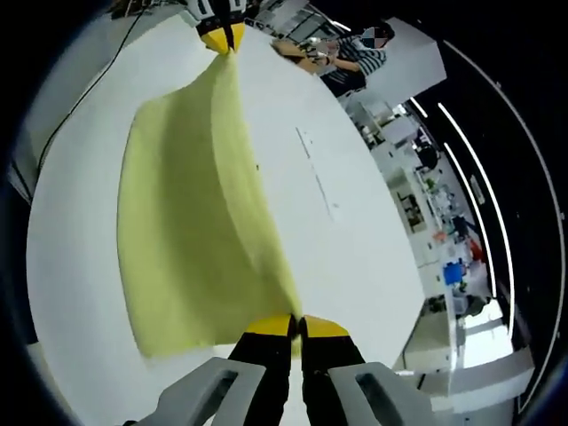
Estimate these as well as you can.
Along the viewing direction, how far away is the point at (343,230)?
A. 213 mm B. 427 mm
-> B
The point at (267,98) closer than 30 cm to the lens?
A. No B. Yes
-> A
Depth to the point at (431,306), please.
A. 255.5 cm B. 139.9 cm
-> A
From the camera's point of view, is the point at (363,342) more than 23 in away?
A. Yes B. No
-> B
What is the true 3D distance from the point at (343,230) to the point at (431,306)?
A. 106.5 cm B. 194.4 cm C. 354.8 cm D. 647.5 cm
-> C
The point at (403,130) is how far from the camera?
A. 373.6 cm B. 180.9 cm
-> B
